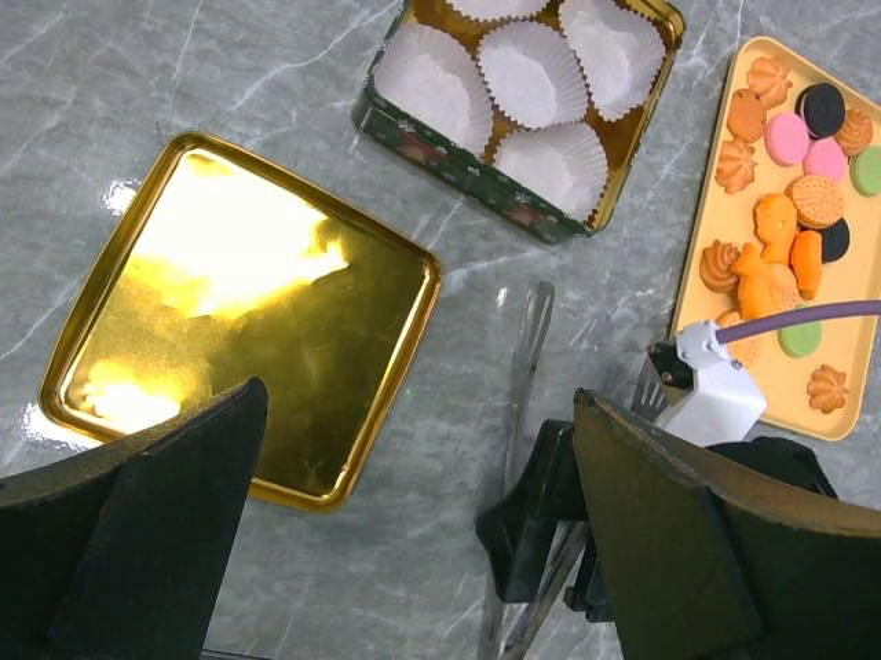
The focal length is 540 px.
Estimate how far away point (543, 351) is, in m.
0.385
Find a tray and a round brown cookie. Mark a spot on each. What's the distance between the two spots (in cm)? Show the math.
Tray: at (237, 274), depth ≈ 31.5 cm
Round brown cookie: at (818, 198), depth ≈ 45.0 cm
Offset in the image plane ≈ 44.6 cm
Depth offset = 45.0 − 31.5 = 13.5 cm
Straight-line distance = √(offset in the image plane² + depth offset²) = √(44.6² + 13.5²) = 46.6 cm
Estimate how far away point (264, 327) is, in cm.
32.1
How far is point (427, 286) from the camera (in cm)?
35.1
